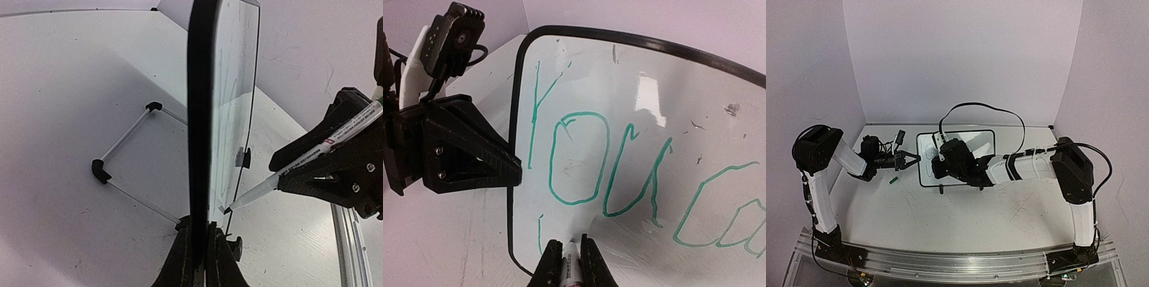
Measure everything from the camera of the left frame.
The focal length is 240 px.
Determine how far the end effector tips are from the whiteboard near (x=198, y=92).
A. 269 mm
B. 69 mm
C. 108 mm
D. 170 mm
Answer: B
